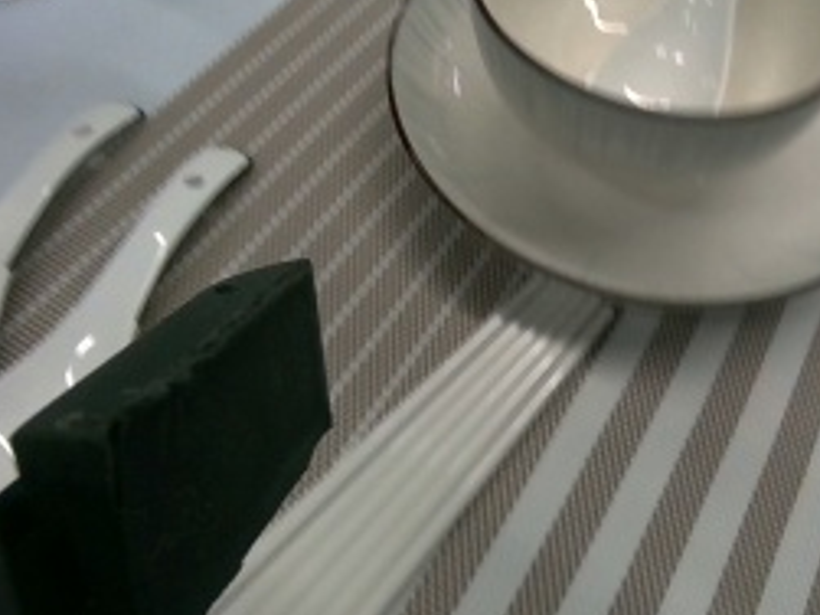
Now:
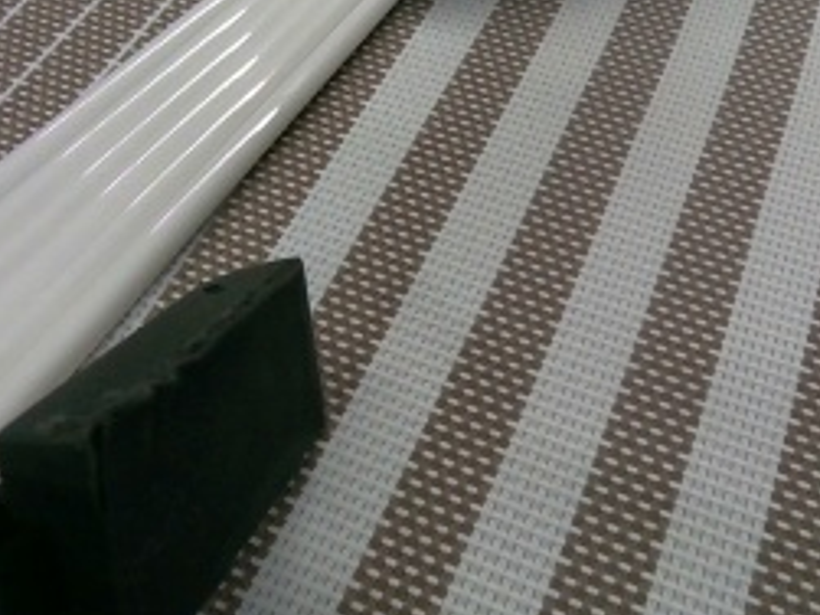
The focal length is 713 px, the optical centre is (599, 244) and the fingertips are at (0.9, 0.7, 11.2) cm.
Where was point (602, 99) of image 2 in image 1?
[696, 450]
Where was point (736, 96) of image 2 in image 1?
[775, 457]
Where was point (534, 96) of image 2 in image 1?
[656, 441]
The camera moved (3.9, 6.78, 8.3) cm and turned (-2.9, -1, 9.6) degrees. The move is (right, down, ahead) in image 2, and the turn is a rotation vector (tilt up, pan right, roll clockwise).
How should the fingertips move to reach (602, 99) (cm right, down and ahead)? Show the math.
Same point in image 1: (696, 450)
Lens distortion: small
Without the rotation = (696, 450) rotated by (2.9, 1, -9.6) degrees = (737, 392)
Disparity in y = 392 - 99 = 293 px
Pixels from centre = 392 - 244 = 148 px
Depth = (focal length · move down - pixels from centre · move ahead) / disparity = (713 · 6.78 - 148 · 8.3) / 293 = (4834.14 - 1228.4) / 293 = 3605.74 / 293 = 12.3 cm
Right of the camera = (x - centre x) · depth / focal length = (602 - 599) · 12.3 / 713 = 0.1 cm
Down from the camera = (y - centre y) · depth / focal length = (99 - 244) · 12.3 / 713 = -2.5 cm
Offset = (right, down, depth) - fingertips = (0.1, -2.5, 12.3) - (0.9, 0.7, 11.2) = (-0.8, -3.2, 1.1) cm
Between the fingers? no
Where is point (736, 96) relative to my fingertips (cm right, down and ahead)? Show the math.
Same point in image 1: (775, 457)
Lens distortion: small
Without the rotation = (775, 457) rotated by (2.9, 1, -9.6) degrees = (816, 386)
Disparity in y = 386 - 96 = 290 px
Pixels from centre = 386 - 244 = 142 px
Depth = (focal length · move down - pixels from centre · move ahead) / disparity = (713 · 6.78 - 142 · 8.3) / 290 = (4834.14 - 1178.6) / 290 = 3655.54 / 290 = 12.6 cm
Right of the camera = (x - centre x) · depth / focal length = (736 - 599) · 12.6 / 713 = 2.4 cm
Down from the camera = (y - centre y) · depth / focal length = (96 - 244) · 12.6 / 713 = -2.6 cm
Offset = (right, down, depth) - fingertips = (2.4, -2.6, 12.6) - (0.9, 0.7, 11.2) = (1.5, -3.3, 1.4) cm
Between the fingers? no
